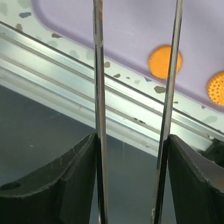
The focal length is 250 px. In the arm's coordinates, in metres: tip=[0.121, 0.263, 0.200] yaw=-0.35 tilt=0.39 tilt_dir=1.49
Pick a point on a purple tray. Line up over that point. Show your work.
Purple tray: at (130, 12)
Spot straight below the gripper: (149, 53)
Offset right in the picture ≈ -0.025 m
Offset up in the picture ≈ 0.049 m
Picture right, in the arm's axes = (cos(yaw), sin(yaw)) = (cos(-0.35), sin(-0.35)) = (0.939, -0.343)
Picture up, in the arm's axes = (-sin(yaw), cos(yaw)) = (0.343, 0.939)
Move = offset right · picture right + offset up · picture up = -0.025 · (0.939, -0.343) + 0.049 · (0.343, 0.939) = (-0.007, 0.055) m
Goal = tip + move = (0.121, 0.263) + (-0.007, 0.055) = (0.114, 0.318) m
Length of the move = √((-0.007)² + 0.055²) = 0.055 m
Lined up before moving (within 0.02 m)? 0.055 ≥ 0.02, so no
